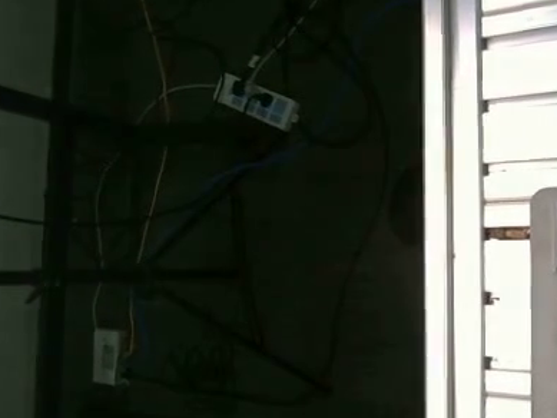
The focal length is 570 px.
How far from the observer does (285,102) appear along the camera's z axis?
4.195 ft

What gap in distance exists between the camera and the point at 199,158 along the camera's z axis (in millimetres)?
1374

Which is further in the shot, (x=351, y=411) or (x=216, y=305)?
(x=216, y=305)

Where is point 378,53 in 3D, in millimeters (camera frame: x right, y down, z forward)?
(209, -320, 1190)

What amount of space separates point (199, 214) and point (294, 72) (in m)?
0.392

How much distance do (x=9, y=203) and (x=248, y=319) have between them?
69.3 cm

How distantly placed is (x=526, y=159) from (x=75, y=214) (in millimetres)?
1400

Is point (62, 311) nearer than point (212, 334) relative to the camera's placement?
No

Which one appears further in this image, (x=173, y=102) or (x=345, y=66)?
(x=173, y=102)

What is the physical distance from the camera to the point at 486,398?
1.020 ft

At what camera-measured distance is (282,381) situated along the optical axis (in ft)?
3.982

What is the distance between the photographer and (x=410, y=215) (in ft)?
3.696

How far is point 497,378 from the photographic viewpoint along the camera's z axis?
1.014ft

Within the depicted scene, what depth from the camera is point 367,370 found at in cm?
113.0

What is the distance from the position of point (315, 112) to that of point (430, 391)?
0.976m

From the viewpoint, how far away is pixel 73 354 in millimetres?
1497

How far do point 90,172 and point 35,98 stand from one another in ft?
0.727

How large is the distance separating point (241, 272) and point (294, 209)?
0.192 meters

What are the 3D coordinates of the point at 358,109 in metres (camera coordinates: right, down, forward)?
(0.169, -0.207, 1.198)

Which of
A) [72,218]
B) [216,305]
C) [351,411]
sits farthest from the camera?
[72,218]

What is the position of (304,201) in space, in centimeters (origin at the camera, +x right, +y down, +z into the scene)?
(5.7, -1.6, 123.5)

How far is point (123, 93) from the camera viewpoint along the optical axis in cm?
150.0

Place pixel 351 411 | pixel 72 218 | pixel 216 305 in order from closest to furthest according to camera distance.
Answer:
pixel 351 411
pixel 216 305
pixel 72 218
